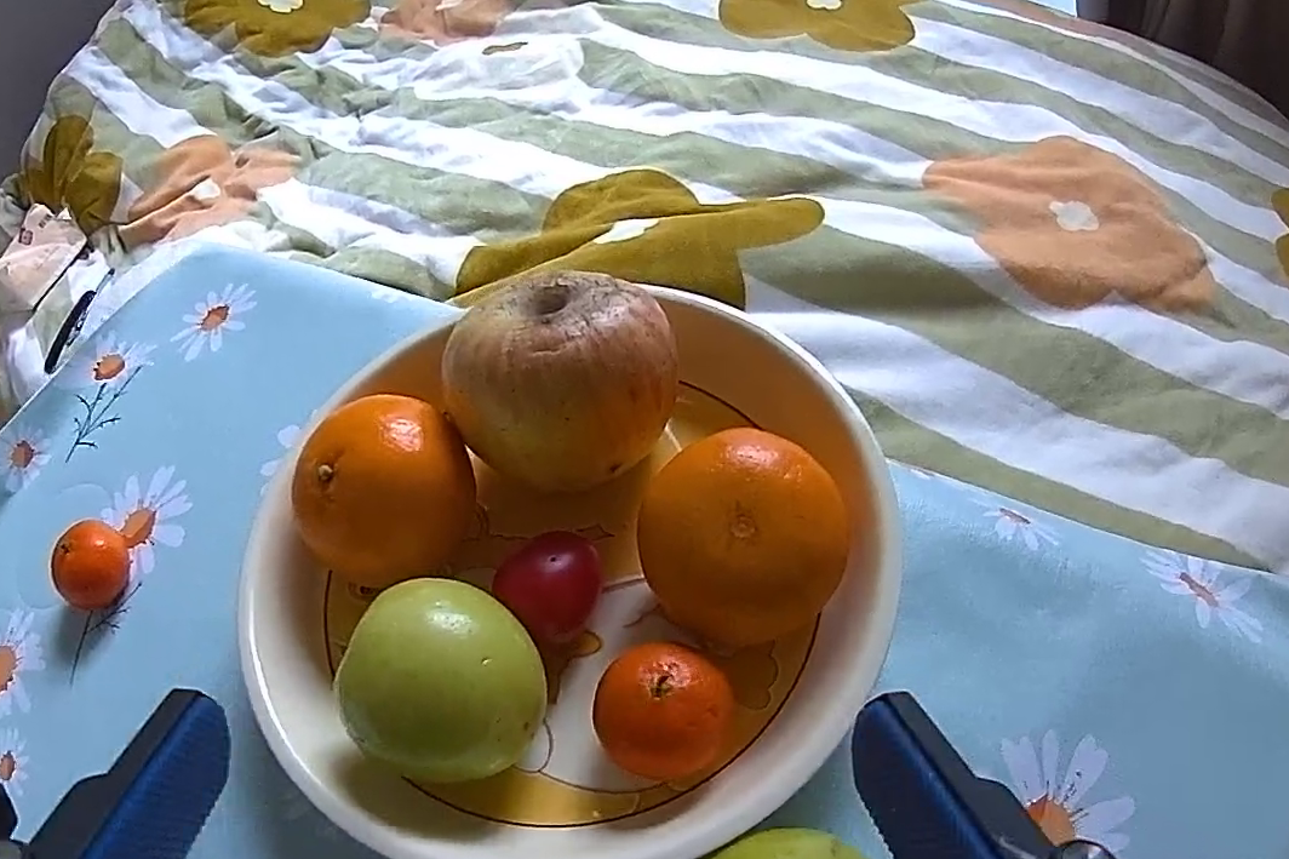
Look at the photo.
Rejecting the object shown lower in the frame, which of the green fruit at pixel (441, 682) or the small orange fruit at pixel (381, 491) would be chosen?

the small orange fruit

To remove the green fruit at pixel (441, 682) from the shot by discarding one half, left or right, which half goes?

left

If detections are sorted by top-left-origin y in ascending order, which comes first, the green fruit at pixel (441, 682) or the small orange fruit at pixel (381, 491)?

the small orange fruit

